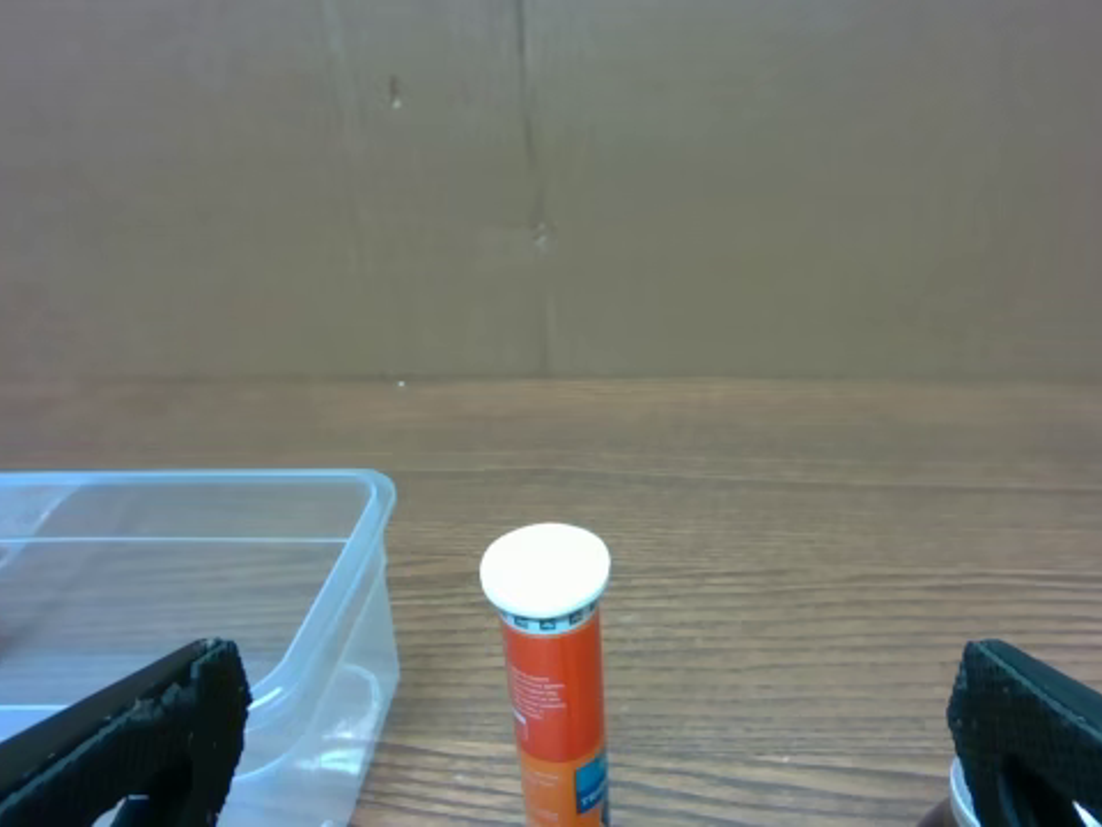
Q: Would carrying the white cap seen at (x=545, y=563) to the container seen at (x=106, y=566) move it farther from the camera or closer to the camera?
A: Farther.
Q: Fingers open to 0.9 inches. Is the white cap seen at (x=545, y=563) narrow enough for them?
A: No.
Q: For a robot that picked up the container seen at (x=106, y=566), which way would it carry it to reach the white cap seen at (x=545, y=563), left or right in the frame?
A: Right.
